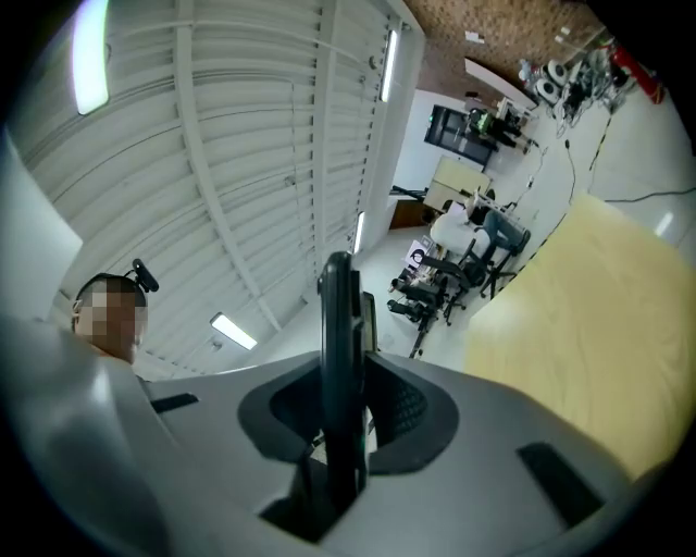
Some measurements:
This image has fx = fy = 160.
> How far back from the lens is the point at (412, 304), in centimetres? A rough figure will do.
Estimated at 356 centimetres.
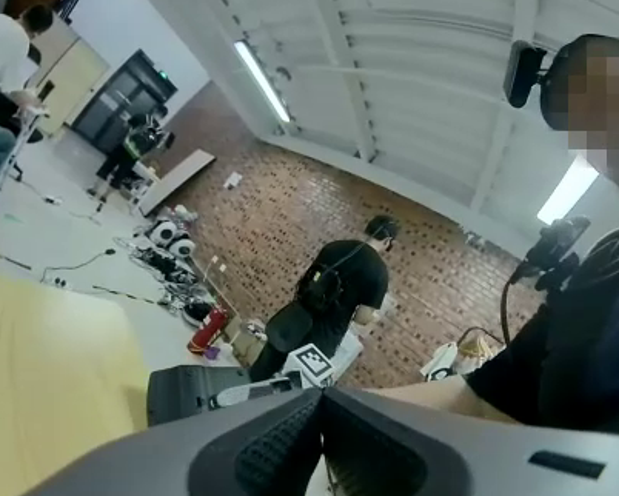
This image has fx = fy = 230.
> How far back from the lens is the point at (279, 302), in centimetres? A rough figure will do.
Estimated at 265 centimetres.
